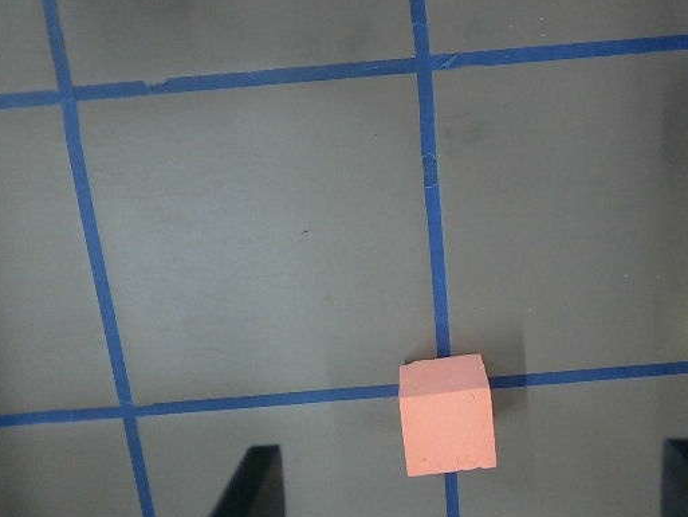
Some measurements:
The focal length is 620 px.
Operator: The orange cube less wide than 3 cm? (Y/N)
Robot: N
